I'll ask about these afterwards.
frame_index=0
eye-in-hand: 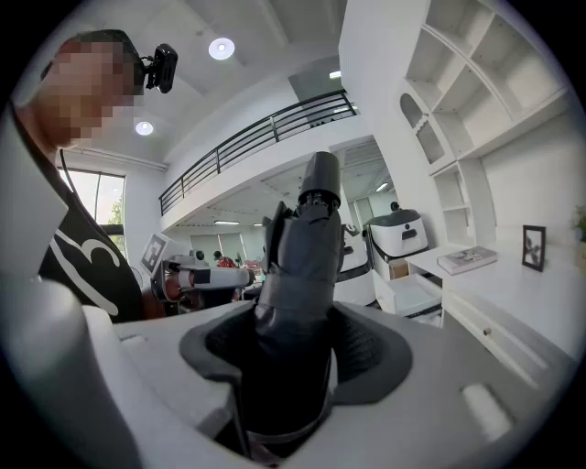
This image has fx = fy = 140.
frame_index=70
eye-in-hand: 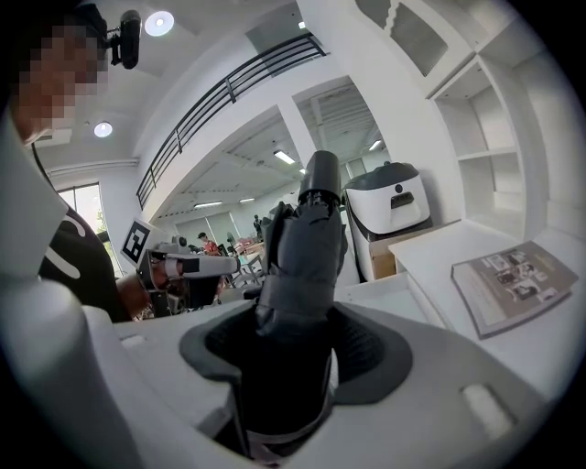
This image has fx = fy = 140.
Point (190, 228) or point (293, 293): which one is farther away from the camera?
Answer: Point (190, 228).
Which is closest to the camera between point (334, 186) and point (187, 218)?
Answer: Point (334, 186).
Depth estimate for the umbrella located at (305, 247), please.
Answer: 9.4cm.
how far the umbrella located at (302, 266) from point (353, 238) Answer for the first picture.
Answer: 130.1cm.
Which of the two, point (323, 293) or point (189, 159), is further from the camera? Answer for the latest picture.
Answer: Point (189, 159).
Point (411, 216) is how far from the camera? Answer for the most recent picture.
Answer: 73.6cm.
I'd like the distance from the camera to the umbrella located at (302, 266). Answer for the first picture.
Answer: 9.2cm.
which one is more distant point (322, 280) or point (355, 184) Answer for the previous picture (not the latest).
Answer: Point (355, 184).
